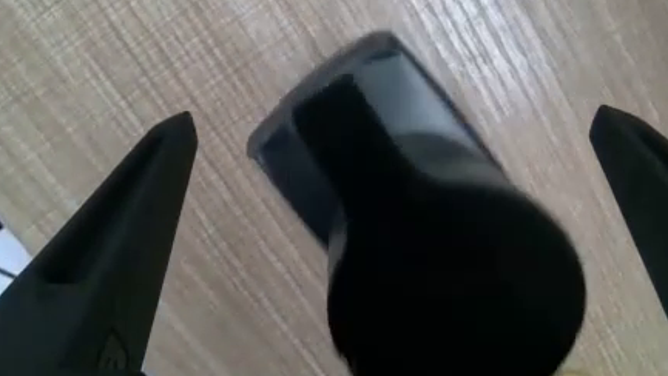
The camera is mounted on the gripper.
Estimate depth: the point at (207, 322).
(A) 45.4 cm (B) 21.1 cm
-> B
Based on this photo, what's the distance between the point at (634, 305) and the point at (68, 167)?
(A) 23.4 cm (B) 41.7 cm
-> A
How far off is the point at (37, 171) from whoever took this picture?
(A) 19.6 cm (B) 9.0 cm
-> A
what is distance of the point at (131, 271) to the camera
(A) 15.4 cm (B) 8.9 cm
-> B
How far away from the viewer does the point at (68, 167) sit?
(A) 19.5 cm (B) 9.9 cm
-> A
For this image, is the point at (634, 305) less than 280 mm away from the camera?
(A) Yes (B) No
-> A
